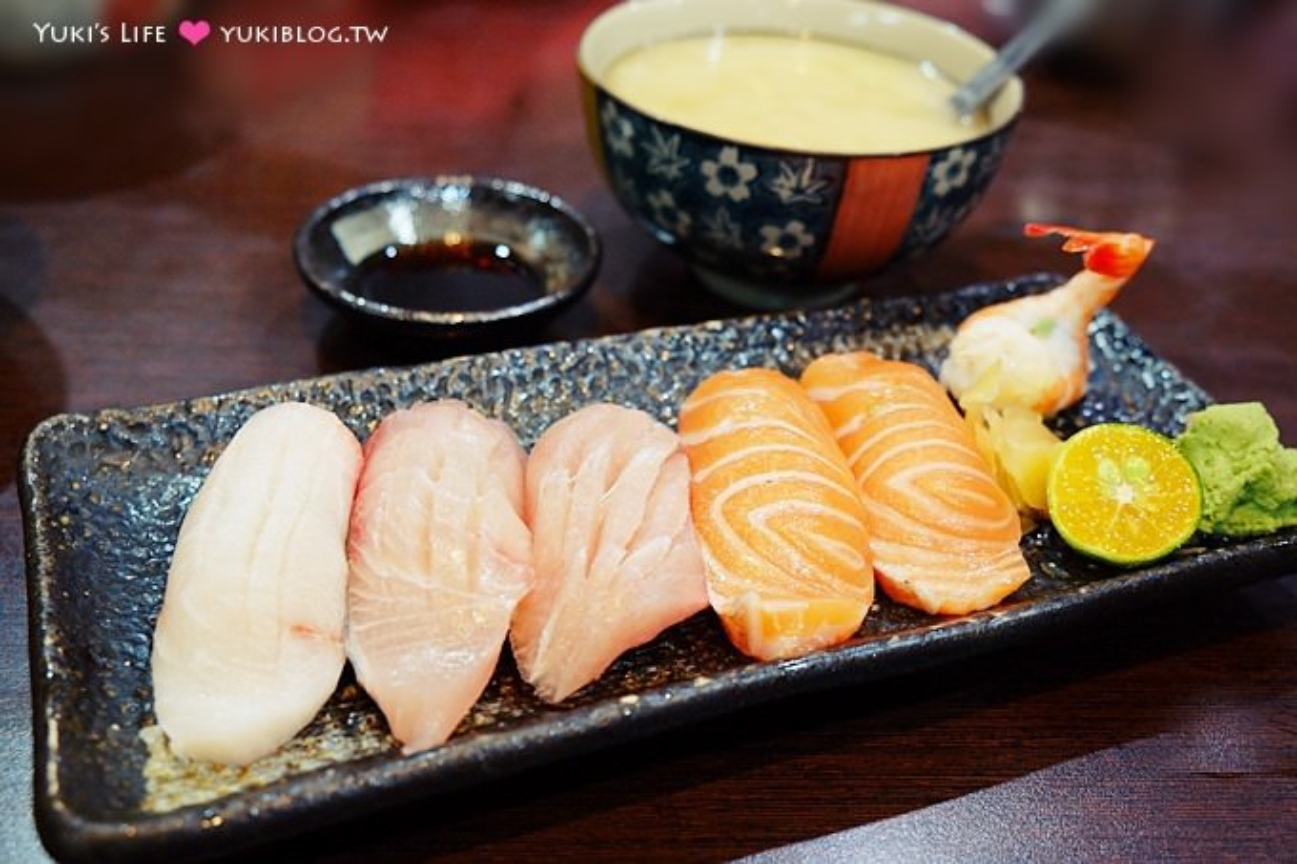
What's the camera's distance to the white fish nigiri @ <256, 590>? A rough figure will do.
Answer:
327 mm
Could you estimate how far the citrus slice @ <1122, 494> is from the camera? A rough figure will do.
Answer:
368 mm
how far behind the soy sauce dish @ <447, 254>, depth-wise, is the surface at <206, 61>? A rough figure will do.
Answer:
126 mm
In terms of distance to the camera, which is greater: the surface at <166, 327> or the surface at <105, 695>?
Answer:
The surface at <166, 327>
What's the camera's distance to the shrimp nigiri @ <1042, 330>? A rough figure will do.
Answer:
405 mm
